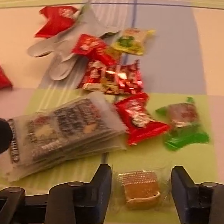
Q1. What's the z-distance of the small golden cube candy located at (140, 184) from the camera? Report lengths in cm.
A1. 16.1 centimeters.

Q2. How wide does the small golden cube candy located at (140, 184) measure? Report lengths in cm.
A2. 2.1 centimeters.

